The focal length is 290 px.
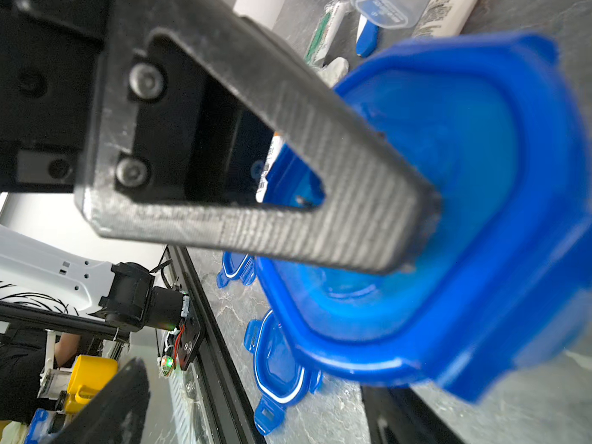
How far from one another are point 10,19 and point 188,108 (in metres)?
0.040

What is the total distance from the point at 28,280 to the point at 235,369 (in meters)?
0.280

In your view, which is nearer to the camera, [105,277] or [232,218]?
[232,218]

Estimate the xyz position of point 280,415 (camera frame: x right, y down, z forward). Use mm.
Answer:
(-16, 160, 264)

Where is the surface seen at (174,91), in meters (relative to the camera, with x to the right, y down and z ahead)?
(-0.030, -0.030, 0.066)

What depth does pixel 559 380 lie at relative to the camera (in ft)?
0.504

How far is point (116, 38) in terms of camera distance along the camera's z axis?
5.7 centimetres

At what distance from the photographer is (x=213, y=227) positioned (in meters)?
0.058

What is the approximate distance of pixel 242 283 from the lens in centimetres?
39.4

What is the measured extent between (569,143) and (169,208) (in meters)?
0.071

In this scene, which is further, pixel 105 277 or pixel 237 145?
pixel 105 277

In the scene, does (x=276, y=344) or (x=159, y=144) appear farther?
(x=276, y=344)

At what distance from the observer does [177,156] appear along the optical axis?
0.073 m

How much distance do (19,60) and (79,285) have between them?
1.323ft

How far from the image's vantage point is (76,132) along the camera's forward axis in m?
0.068

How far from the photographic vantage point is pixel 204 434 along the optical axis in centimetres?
33.7

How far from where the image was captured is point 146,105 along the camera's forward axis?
6.3 centimetres

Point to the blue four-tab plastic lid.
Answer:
(484, 174)
